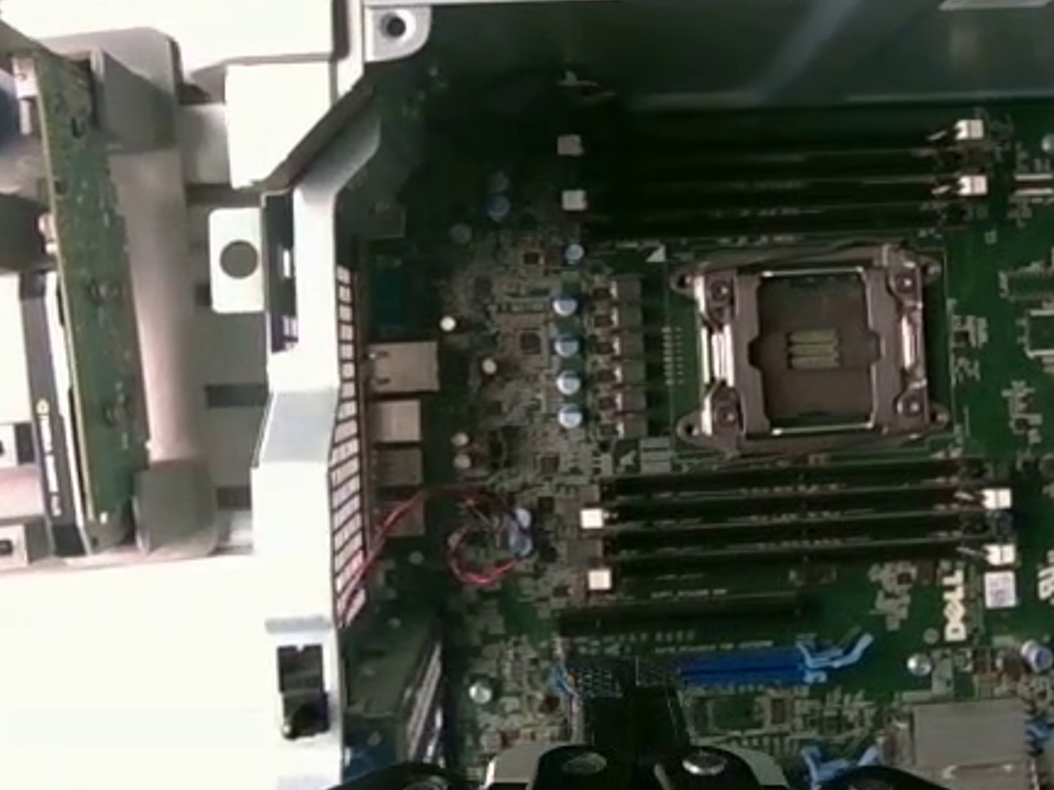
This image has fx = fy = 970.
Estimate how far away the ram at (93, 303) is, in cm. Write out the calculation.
Physical span: about 16.3 cm
Opposite edges: (58, 58), (128, 542)
Apparent span = sqrt((128 - 58)^2 + (542 - 58)^2) = 489 px
Distance from the camera = focal length * physical span / apparent span = 970 * 16.3 / 489 = 32.3 cm
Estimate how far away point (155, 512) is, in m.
0.338
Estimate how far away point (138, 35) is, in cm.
37.4
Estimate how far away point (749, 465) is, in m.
0.359
